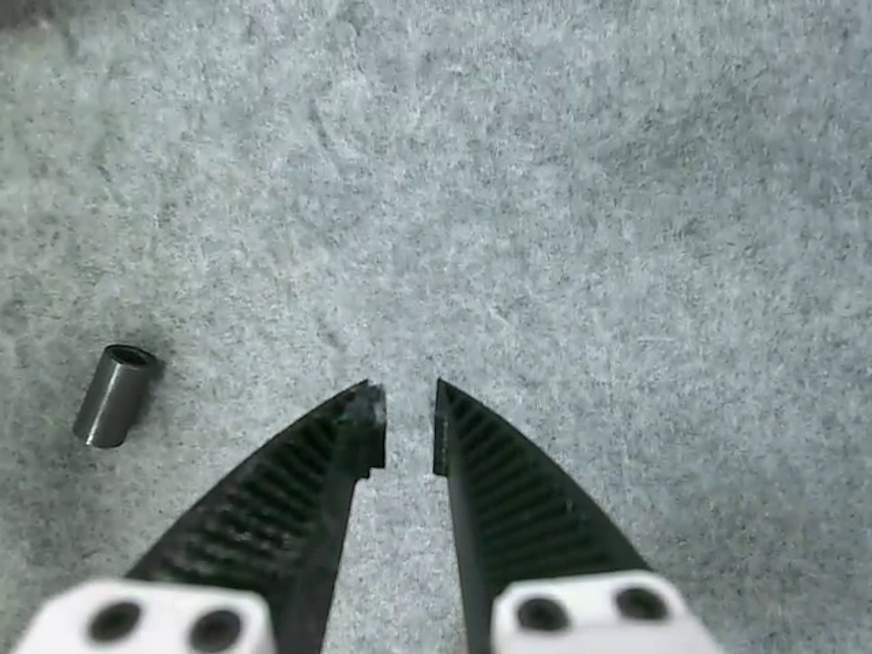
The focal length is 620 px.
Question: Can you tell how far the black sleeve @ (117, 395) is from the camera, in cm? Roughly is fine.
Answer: 22 cm

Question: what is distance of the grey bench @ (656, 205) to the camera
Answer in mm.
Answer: 206 mm

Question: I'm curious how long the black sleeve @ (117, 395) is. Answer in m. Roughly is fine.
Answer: 0.04 m

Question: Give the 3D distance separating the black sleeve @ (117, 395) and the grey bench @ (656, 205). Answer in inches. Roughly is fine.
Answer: 8 in

